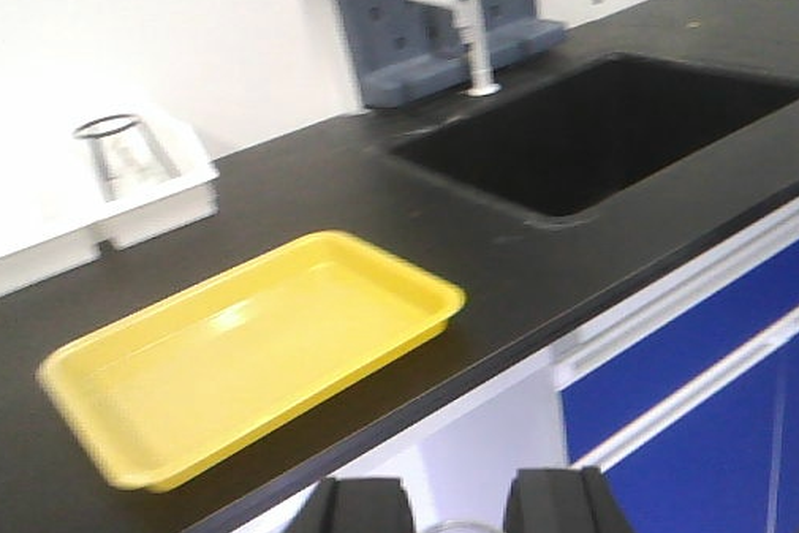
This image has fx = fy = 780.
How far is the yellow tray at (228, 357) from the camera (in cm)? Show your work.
Real size ≈ 33.7 cm
Endpoints: (79, 438), (408, 262)
Apparent size = √((408 - 79)² + (438 - 262)²) = 373 px
Depth = focal length × real size / apparent size = 780 × 33.7 / 373 = 70.5 cm
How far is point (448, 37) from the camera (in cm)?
137.9
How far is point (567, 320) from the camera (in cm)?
73.5
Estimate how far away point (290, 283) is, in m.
0.851
